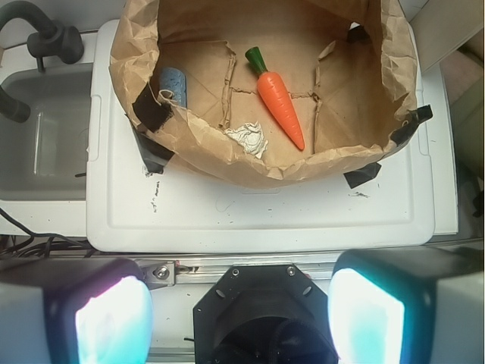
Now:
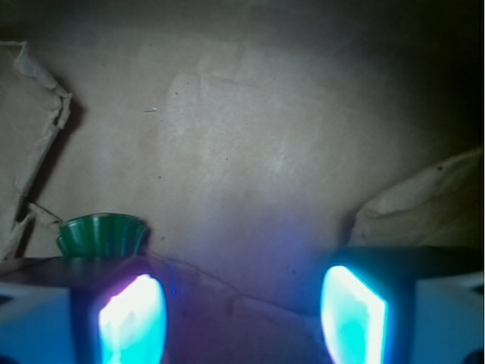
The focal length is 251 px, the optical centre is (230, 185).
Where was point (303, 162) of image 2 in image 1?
[297, 58]
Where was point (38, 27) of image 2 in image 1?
[213, 39]
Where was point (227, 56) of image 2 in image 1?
[271, 37]
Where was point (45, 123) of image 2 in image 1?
[226, 64]
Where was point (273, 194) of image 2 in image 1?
[292, 67]
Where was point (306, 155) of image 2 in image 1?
[297, 56]
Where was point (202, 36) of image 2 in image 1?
[263, 34]
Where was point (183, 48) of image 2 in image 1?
[259, 38]
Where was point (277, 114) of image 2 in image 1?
[287, 48]
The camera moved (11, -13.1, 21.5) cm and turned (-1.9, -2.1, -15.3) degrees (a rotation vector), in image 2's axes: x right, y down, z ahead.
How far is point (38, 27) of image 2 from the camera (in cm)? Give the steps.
Same point in image 1: (213, 39)
Lens distortion: too large to triangulate
Depth ≈ 8.2 cm
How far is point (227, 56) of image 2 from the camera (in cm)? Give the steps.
Same point in image 1: (271, 37)
Lens distortion: small
With the camera's turn undone = (271, 37) rotated by (1.9, 2.1, 15.3) degrees = (321, 42)
Disparity in x = 321 - 227 = 94 px
Pixels from centre = 321 - 230 = 91 px
Depth = (focal length · move right - pixels from centre · move ahead) / disparity = (251 · 11 - 91 · 21.5) / 94 = (2761 - 1956.5) / 94 = 804.5 / 94 = 8.6 cm
